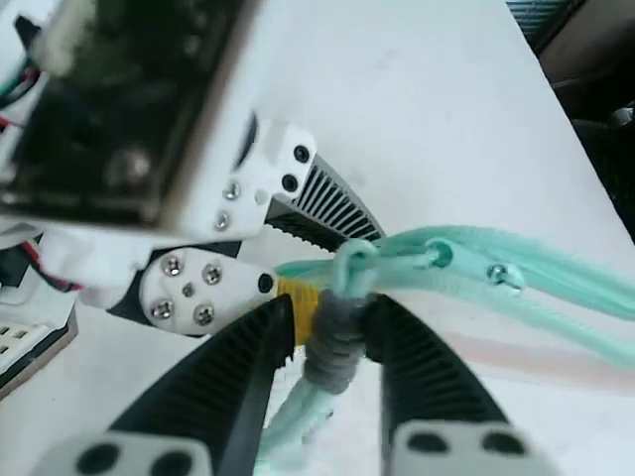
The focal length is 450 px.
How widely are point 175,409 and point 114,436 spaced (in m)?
0.013

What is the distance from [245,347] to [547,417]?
345mm

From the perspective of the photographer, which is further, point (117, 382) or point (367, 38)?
point (367, 38)

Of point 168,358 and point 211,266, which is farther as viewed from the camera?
point 168,358

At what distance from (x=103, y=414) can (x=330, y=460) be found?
14.5 centimetres

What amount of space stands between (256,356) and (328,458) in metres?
0.227

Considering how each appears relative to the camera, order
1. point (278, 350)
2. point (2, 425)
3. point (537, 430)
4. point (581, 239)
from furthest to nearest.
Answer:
point (581, 239) > point (537, 430) > point (2, 425) > point (278, 350)

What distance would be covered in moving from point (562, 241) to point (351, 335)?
379 mm

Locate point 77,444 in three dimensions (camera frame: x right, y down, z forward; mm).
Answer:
(-40, 33, 72)

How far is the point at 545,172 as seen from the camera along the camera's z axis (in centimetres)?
46.5

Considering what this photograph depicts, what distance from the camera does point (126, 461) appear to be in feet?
0.228

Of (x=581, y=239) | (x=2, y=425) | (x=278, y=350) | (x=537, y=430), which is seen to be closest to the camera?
(x=278, y=350)

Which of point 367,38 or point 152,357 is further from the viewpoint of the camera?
point 367,38

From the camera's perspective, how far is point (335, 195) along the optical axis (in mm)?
162

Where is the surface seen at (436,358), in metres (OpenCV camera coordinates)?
(0.025, 0.028, 0.105)

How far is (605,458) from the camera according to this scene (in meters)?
0.368

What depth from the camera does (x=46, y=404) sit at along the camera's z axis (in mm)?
260

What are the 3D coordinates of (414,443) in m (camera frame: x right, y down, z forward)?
(0.015, 0.035, 0.076)

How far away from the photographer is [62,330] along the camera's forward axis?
10.75 inches

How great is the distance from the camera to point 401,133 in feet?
1.372

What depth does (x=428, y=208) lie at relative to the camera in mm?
399

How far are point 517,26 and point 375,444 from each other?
0.493 meters

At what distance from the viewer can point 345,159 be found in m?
0.387
